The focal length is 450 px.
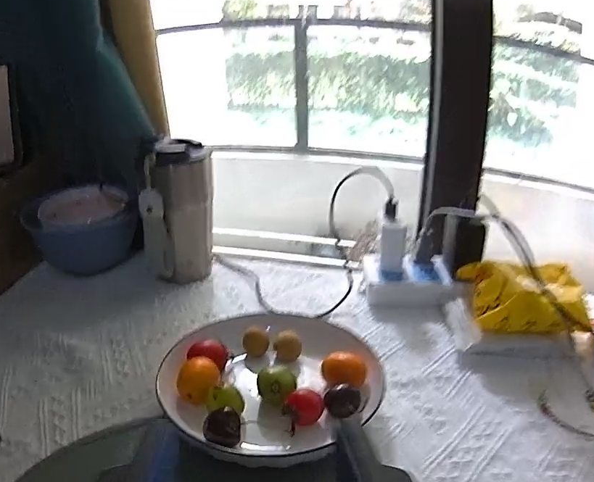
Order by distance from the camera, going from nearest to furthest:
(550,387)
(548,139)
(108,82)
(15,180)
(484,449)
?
1. (484,449)
2. (550,387)
3. (108,82)
4. (15,180)
5. (548,139)

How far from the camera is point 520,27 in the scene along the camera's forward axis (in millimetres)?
1651

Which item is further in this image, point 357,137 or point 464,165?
point 357,137

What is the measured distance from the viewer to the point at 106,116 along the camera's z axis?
0.480 m

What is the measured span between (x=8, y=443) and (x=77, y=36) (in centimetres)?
41.8

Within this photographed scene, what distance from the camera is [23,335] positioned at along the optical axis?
41.0 centimetres

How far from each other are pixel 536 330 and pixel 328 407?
0.227 metres

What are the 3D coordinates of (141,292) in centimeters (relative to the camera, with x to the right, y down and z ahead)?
(-18.1, 5.8, 49.9)

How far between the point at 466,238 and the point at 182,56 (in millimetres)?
1825

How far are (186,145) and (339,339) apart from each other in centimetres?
26.7

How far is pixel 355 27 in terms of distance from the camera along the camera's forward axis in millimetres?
1732

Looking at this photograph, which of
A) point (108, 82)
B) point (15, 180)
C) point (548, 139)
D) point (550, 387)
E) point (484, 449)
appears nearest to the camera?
point (484, 449)

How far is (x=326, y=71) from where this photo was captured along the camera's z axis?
6.063 ft

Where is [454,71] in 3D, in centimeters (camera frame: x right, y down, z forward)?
(18.8, -20.7, 48.5)

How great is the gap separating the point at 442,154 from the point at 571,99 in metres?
1.685

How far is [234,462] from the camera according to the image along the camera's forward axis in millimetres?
261

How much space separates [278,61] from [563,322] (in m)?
1.741

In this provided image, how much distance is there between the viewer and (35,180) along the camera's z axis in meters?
0.536

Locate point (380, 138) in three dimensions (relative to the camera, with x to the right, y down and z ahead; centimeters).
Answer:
(37.6, -46.5, 195.6)

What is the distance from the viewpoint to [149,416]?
1.063ft

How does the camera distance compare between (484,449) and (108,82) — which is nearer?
(484,449)

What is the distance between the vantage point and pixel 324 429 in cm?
30.4

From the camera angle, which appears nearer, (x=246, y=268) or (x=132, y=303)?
(x=132, y=303)
